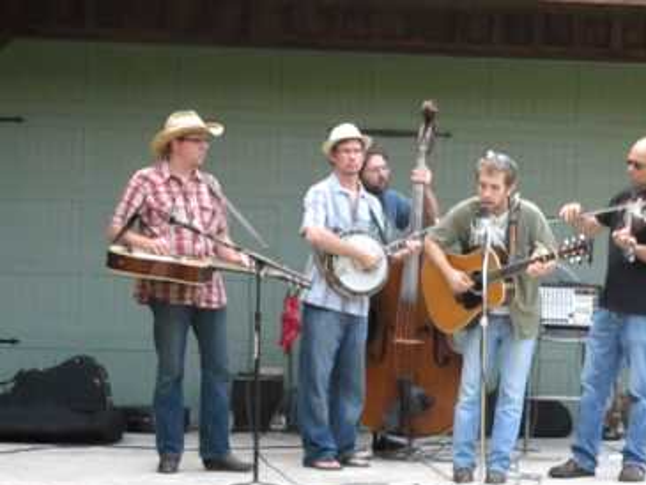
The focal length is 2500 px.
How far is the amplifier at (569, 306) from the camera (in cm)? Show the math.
Endpoints: (540, 302), (596, 302)
True size ≈ 31.5 cm
Apparent size = 596 - 540 = 56 px
Distance = focal length * true size / apparent size = 2500 * 31.5 / 56 = 1406.2 cm
